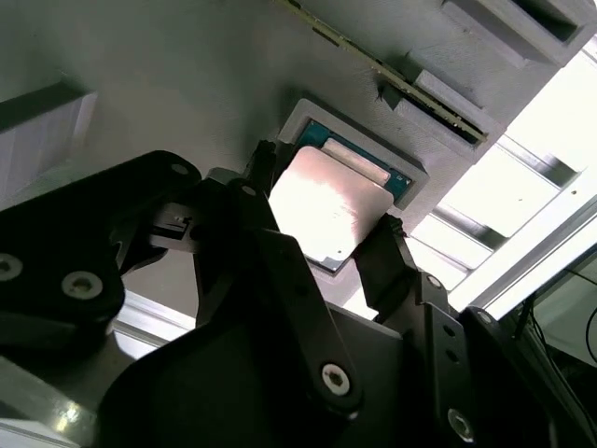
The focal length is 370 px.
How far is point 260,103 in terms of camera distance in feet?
0.461

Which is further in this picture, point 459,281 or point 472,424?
point 459,281

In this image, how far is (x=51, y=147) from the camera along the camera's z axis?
13.4cm

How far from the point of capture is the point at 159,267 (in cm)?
18.5

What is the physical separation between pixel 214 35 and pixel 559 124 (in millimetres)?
137

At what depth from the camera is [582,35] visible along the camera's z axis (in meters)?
0.103

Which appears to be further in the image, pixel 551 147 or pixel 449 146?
pixel 551 147

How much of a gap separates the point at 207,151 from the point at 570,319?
4.500ft

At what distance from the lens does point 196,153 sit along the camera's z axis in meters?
0.152

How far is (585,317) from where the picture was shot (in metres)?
1.135

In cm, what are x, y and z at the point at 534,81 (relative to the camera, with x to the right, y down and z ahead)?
(8.6, -5.1, 13.2)

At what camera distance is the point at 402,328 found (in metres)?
0.102

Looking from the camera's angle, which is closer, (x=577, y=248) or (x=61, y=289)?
(x=61, y=289)

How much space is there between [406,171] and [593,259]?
3.844 feet

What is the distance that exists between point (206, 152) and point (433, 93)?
8.8cm

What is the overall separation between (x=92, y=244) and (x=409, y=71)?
11.1 centimetres

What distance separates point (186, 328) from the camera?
0.715 ft

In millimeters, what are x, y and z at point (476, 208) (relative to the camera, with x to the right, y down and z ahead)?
(82, -6, 168)

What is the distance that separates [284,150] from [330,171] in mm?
20

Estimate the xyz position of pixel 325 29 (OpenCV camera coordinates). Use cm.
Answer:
(0.8, -5.6, 10.8)

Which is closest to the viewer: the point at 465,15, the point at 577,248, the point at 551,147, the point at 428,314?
the point at 428,314

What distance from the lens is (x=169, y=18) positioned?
0.126m

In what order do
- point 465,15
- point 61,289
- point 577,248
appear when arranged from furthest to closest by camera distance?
point 577,248 > point 465,15 > point 61,289
